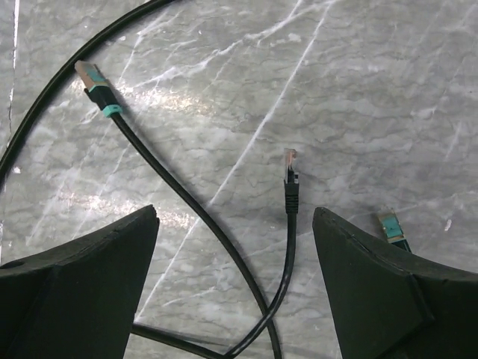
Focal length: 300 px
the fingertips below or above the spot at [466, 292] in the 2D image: above
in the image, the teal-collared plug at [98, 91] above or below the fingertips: above
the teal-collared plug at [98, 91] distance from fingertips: 13.2cm
